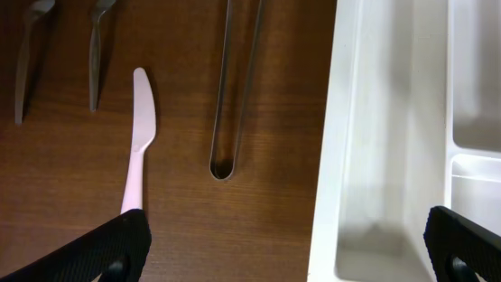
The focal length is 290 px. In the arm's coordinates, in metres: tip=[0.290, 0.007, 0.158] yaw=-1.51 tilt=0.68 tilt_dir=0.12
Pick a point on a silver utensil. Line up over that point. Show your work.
Silver utensil: pixel (42, 5)
Where the gripper would land: (296, 201)
Error right in the image ≈ -0.264 m
Error up in the image ≈ 0.193 m
Image right, in the arm's axes = (cos(yaw), sin(yaw)) = (cos(-1.51), sin(-1.51)) = (0.061, -0.998)
Image up, in the arm's axes = (-sin(yaw), cos(yaw)) = (0.998, 0.061)
Move = error right × image right + error up × image up = -0.264 × (0.061, -0.998) + 0.193 × (0.998, 0.061) = (0.177, 0.275) m
New position = tip + move = (0.290, 0.007) + (0.177, 0.275) = (0.467, 0.282) m
Distance to move = √(0.177² + 0.275²) = 0.327 m
Lined up before the move (within 0.02 m)? 0.327 ≥ 0.02, so no
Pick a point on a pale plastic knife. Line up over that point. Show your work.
Pale plastic knife: pixel (145, 117)
Where the gripper would land: (296, 201)
Error right in the image ≈ -0.143 m
Error up in the image ≈ 0.075 m
Image right, in the arm's axes = (cos(yaw), sin(yaw)) = (cos(-1.51), sin(-1.51)) = (0.061, -0.998)
Image up, in the arm's axes = (-sin(yaw), cos(yaw)) = (0.998, 0.061)
Move = error right × image right + error up × image up = -0.143 × (0.061, -0.998) + 0.075 × (0.998, 0.061) = (0.066, 0.147) m
New position = tip + move = (0.290, 0.007) + (0.066, 0.147) = (0.356, 0.154) m
Distance to move = √(0.066² + 0.147²) = 0.161 m
Lined up before the move (within 0.02 m)? 0.161 ≥ 0.02, so no
